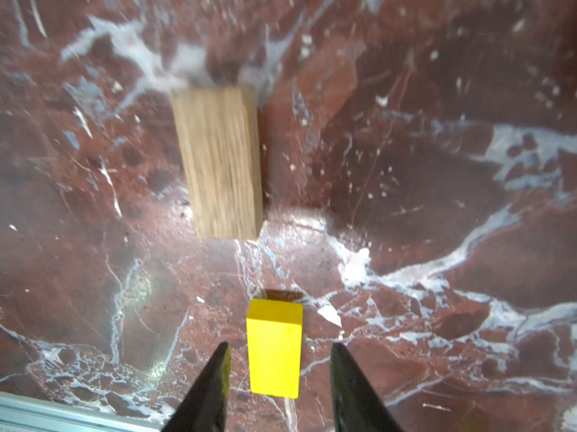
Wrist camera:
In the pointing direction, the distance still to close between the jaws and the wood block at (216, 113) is 0.036 metres.
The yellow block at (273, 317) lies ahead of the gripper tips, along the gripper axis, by 0.035 metres.
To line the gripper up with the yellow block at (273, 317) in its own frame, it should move 0.004 metres left and 0.022 metres down.
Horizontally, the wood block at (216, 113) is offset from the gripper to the left.
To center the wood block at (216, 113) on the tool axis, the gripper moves 0.024 metres left and 0.076 metres up.
